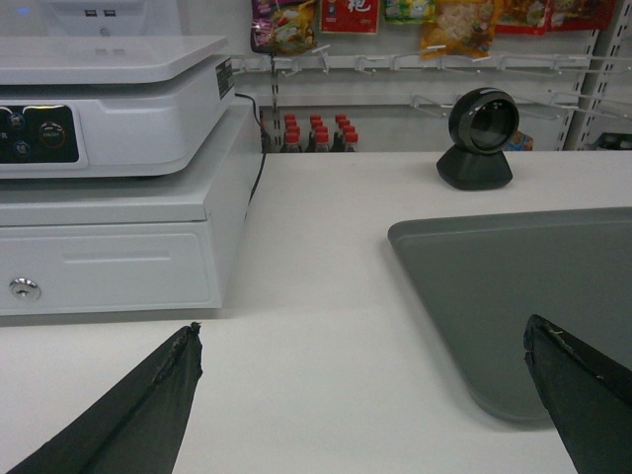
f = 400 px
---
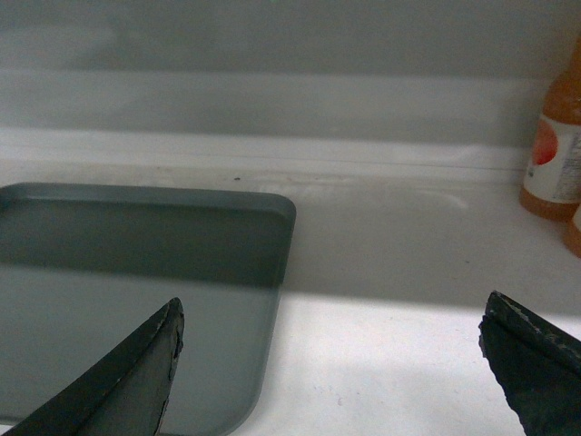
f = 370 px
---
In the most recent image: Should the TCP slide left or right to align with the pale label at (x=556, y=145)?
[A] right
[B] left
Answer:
A
